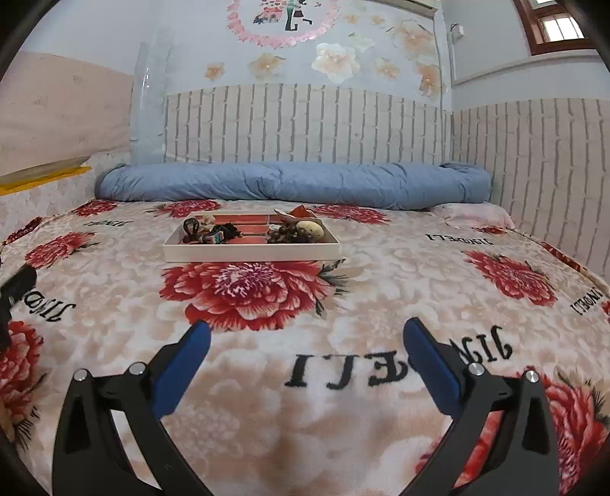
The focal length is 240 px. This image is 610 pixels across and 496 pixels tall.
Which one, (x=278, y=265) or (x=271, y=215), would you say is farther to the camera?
(x=271, y=215)

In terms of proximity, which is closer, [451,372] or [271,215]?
[451,372]

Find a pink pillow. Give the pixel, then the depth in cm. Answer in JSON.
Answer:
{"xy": [477, 216], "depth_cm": 78.7}

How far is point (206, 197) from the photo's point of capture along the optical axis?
34.98 inches

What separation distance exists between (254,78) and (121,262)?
1.250 meters

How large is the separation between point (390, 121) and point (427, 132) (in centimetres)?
25.7

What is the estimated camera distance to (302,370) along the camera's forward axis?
0.656ft

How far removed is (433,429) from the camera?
124 millimetres

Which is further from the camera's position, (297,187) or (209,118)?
(209,118)

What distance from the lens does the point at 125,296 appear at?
265 millimetres

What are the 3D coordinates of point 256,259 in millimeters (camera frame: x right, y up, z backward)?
(-87, -16, -412)

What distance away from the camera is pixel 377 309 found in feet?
0.978

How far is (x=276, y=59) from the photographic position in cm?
102.4

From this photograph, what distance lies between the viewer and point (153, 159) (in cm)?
119.1

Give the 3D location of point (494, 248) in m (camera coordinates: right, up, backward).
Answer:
(0.589, 0.006, -0.561)

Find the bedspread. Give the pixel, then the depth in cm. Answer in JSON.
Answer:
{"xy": [267, 401], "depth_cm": 16.1}

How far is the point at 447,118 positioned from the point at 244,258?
1.539m

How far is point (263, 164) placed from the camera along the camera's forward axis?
3.242 ft

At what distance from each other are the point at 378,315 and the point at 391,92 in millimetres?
1380
